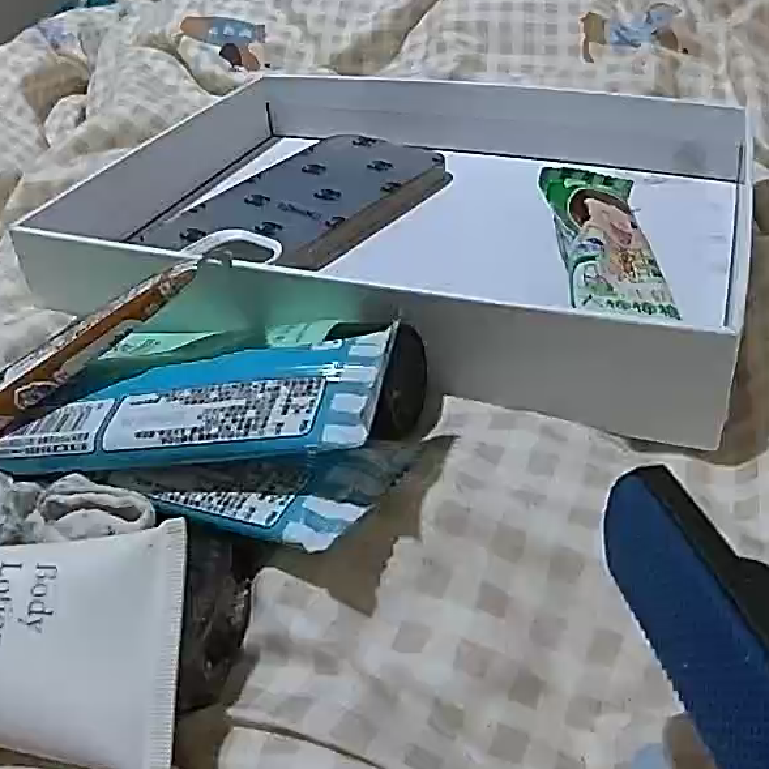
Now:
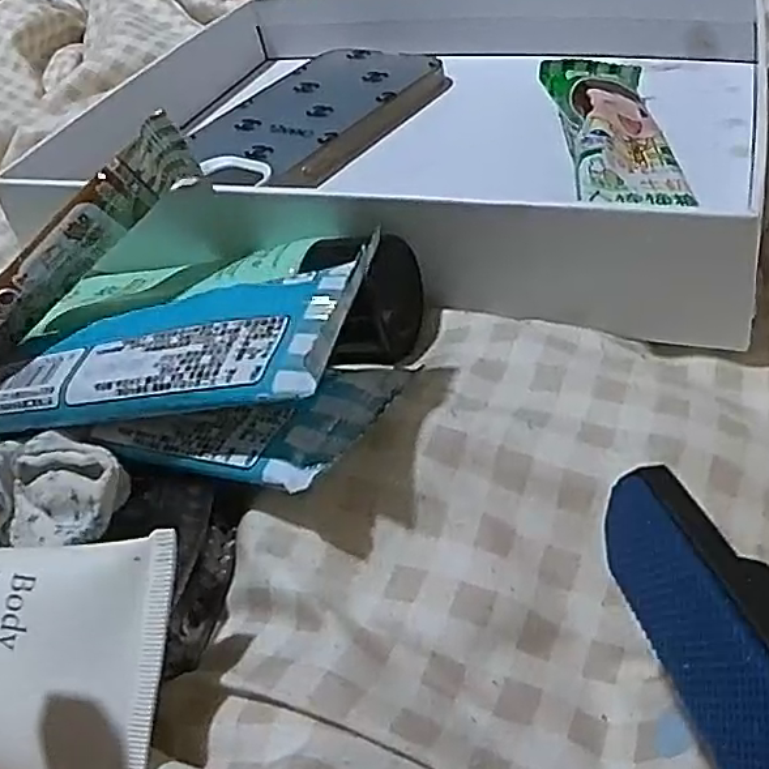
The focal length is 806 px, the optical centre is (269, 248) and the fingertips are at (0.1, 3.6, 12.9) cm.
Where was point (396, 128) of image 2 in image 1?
[398, 218]
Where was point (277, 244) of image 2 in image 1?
[298, 321]
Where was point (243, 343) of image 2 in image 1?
[286, 400]
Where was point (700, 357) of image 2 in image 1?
[675, 453]
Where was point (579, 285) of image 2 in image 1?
[568, 383]
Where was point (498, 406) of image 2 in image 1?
[497, 486]
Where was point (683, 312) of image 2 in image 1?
[662, 413]
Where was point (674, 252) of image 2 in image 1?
[655, 359]
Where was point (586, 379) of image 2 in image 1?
[576, 467]
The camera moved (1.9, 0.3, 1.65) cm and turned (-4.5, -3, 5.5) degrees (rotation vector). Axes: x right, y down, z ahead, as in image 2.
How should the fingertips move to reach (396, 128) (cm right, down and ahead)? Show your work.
Same point in image 1: (398, 218)
Lens distortion: small
Corrected for the turn = (398, 218) rotated by (4.5, 3, -5.5) degrees = (436, 139)
Disparity in x = 436 - 396 = 40 px
Pixels from centre = 436 - 269 = 167 px
Depth = (focal length * move right - pixels from centre * move ahead) / disparity = (806 * 1.9 - 167 * 1.65) / 40 = (1531.4 - 275.55) / 40 = 1255.85 / 40 = 31.4 cm
Right of the camera = (x - centre x) * depth / focal length = (396 - 269) * 31.4 / 806 = 4.9 cm
Down from the camera = (y - centre y) * depth / focal length = (128 - 248) * 31.4 / 806 = -4.7 cm
From the fingertips = (right, down, depth) - fingertips = (4.9, -4.7, 31.4) - (0.1, 3.6, 12.9) = (4.8, -8.3, 18.5) cm
Between the fingers? no
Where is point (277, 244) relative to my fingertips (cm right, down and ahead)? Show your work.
Same point in image 1: (298, 321)
Lens distortion: small
Corrected for the turn = (298, 321) rotated by (4.5, 3, -5.5) degrees = (344, 253)
Disparity in x = 344 - 277 = 67 px
Pixels from centre = 344 - 269 = 75 px
Depth = (focal length * move right - pixels from centre * move ahead) / disparity = (806 * 1.9 - 75 * 1.65) / 67 = (1531.4 - 123.75) / 67 = 1407.65 / 67 = 21.0 cm
Right of the camera = (x - centre x) * depth / focal length = (277 - 269) * 21.0 / 806 = 0.2 cm
Down from the camera = (y - centre y) * depth / focal length = (244 - 248) * 21.0 / 806 = -0.1 cm
From the fingertips = (right, down, depth) - fingertips = (0.2, -0.1, 21.0) - (0.1, 3.6, 12.9) = (0.1, -3.7, 8.1) cm
Between the fingers? no
